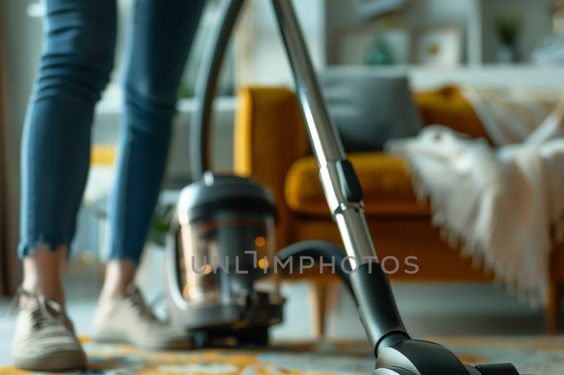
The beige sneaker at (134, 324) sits 6.1 ft from the camera.
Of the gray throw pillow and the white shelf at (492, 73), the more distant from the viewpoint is the white shelf.
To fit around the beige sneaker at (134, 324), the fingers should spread 0.3 ft.
